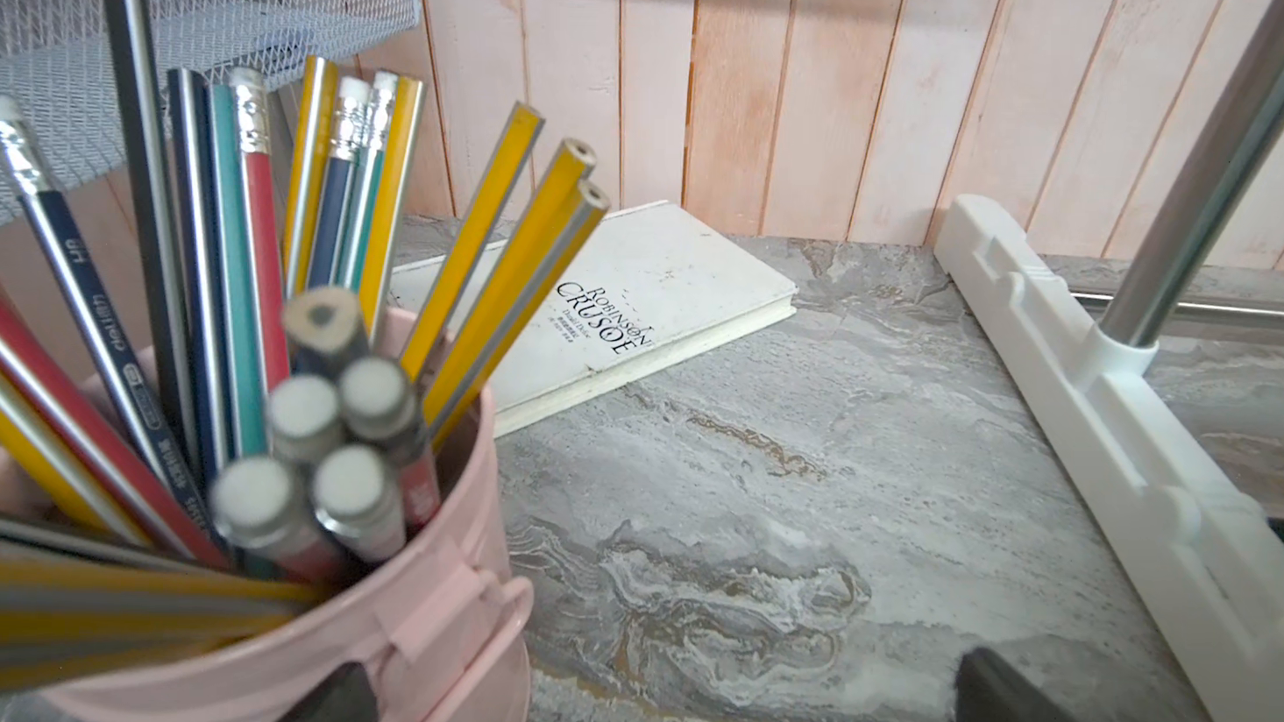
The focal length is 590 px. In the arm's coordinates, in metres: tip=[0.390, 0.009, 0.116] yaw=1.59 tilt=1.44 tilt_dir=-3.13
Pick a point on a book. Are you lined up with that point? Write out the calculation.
Book: at (661, 290)
Spot straight below the gripper: below the image
Error right in the image ≈ 0.001 m
Error up in the image ≈ 0.261 m
Image right, in the arm's axes = (cos(yaw), sin(yaw)) = (cos(1.59), sin(1.59)) = (-0.019, 1.000)
Image up, in the arm's axes = (-sin(yaw), cos(yaw)) = (-1.000, -0.019)
Move = error right × image right + error up × image up = 0.001 × (-0.019, 1.000) + 0.261 × (-1.000, -0.019) = (-0.261, -0.004) m
Target = tip + move = (0.390, 0.009) + (-0.261, -0.004) = (0.129, 0.005) m
Distance to move = √((-0.261)² + (-0.004)²) = 0.261 m
Lined up (within 0.02 m)? 0.261 ≥ 0.02, so no
